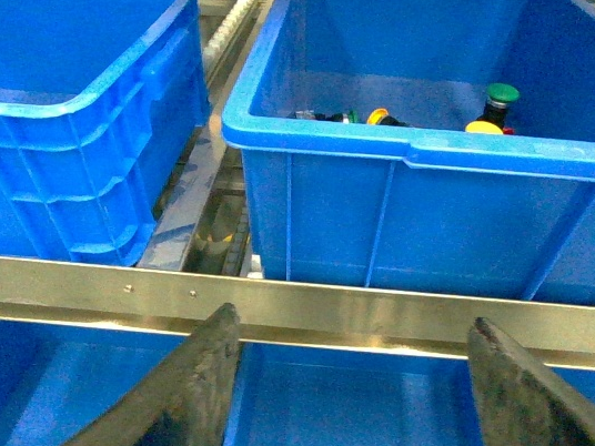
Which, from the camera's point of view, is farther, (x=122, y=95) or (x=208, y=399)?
(x=122, y=95)

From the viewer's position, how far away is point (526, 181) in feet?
0.94

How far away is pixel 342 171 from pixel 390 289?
13.2 cm

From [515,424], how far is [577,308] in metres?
0.31

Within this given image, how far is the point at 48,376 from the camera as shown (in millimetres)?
889

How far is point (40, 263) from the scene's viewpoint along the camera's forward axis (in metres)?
0.35

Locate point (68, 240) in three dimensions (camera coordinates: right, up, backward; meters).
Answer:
(-0.191, -0.014, -0.374)

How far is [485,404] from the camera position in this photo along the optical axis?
8.7 centimetres

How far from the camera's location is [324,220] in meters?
0.34

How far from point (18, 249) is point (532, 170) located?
1.361 ft

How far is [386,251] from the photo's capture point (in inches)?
13.82

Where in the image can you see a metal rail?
(402, 312)

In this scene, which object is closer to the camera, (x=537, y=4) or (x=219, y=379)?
(x=219, y=379)

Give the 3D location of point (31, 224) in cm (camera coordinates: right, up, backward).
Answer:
(-21.7, -0.1, -36.7)

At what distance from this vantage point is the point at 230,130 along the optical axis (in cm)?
27.8

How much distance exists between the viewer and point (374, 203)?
12.52 inches

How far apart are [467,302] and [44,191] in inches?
13.28

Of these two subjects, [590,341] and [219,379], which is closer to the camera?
[219,379]
